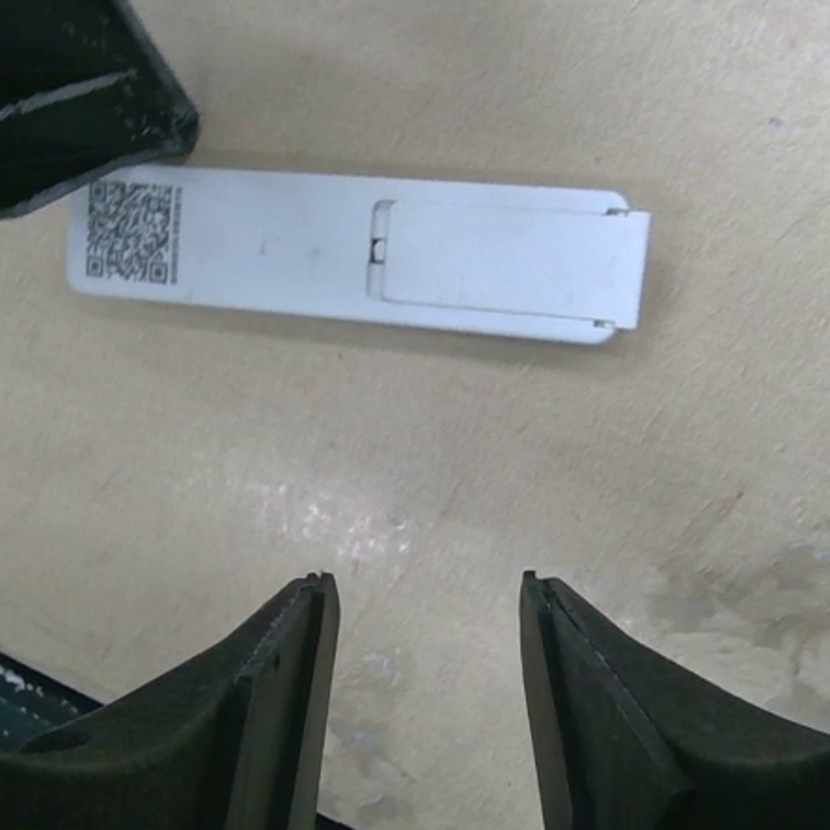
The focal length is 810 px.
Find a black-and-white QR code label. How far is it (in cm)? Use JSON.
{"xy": [135, 209], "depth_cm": 21.2}
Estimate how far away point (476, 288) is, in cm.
19.3
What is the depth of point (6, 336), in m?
0.253
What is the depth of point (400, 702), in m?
0.236
